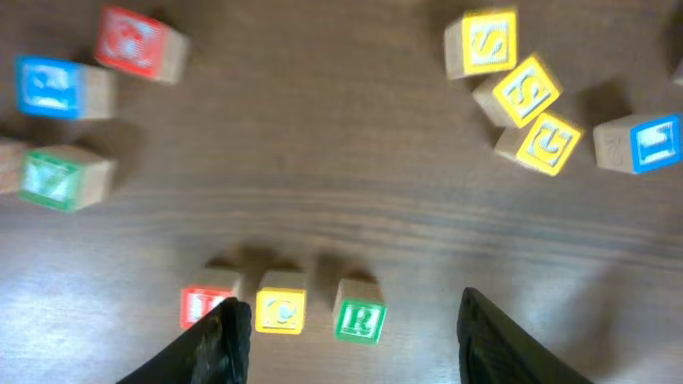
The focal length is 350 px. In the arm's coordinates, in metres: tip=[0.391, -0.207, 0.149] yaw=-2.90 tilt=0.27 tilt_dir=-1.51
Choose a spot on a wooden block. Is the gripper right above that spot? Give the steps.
Wooden block: pixel (67, 172)
Spot straight below the gripper: (329, 199)
Error right in the picture: about -0.155 m
Error up in the picture: about 0.023 m
Picture right, in the arm's axes = (cos(yaw), sin(yaw)) = (cos(-2.90), sin(-2.90)) = (-0.971, -0.239)
Picture up, in the arm's axes = (-sin(yaw), cos(yaw)) = (0.239, -0.971)
Move = error right * picture right + error up * picture up = -0.155 * (-0.971, -0.239) + 0.023 * (0.239, -0.971) = (0.156, 0.015) m
Target = tip + move = (0.391, -0.207) + (0.156, 0.015) = (0.547, -0.192) m
Length of the move = sqrt(0.156^2 + 0.015^2) = 0.157 m
Lined up (within 0.02 m)? 0.157 >= 0.02, so no
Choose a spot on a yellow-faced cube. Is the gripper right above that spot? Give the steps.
Yellow-faced cube: pixel (539, 145)
Spot straight below the gripper: (329, 199)
Error right in the picture: about 0.129 m
Error up in the picture: about 0.041 m
Picture right, in the arm's axes = (cos(yaw), sin(yaw)) = (cos(-2.90), sin(-2.90)) = (-0.971, -0.239)
Picture up, in the arm's axes = (-sin(yaw), cos(yaw)) = (0.239, -0.971)
Move = error right * picture right + error up * picture up = 0.129 * (-0.971, -0.239) + 0.041 * (0.239, -0.971) = (-0.115, -0.071) m
Target = tip + move = (0.391, -0.207) + (-0.115, -0.071) = (0.276, -0.278) m
Length of the move = sqrt((-0.115)^2 + (-0.071)^2) = 0.135 m
Lined up (within 0.02 m)? 0.135 >= 0.02, so no
